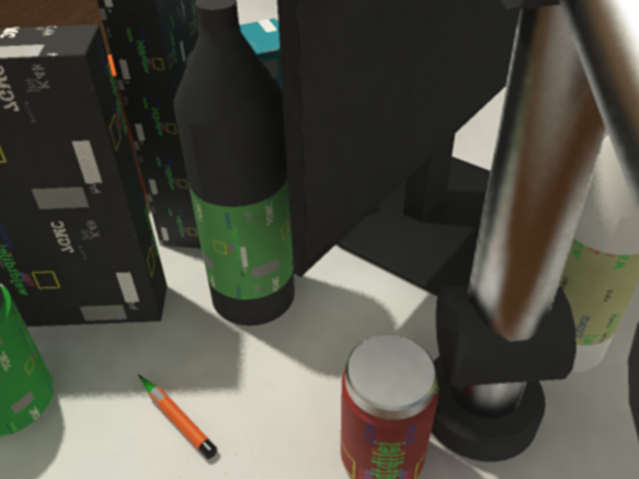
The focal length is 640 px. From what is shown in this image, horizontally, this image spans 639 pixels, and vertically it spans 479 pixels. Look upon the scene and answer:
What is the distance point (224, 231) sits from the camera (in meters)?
0.551

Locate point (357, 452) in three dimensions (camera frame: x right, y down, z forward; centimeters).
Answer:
(2.9, 15.9, 47.6)

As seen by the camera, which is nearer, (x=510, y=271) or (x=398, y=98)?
(x=510, y=271)

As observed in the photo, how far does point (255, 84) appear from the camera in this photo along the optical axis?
0.480 m

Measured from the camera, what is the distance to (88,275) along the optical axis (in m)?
0.591

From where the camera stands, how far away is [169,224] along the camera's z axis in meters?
0.699

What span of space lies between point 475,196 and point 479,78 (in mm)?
155

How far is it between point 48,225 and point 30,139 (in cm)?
8.9

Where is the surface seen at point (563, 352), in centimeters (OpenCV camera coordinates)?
(17.2, 7.9, 45.2)

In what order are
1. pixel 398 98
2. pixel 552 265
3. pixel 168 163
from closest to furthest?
pixel 552 265 → pixel 398 98 → pixel 168 163

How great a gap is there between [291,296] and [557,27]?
39.8cm

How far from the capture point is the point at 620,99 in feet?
0.829

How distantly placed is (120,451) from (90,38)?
33.6 centimetres

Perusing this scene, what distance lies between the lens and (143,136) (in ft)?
2.040

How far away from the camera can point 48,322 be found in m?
0.634

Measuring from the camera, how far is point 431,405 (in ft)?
1.470
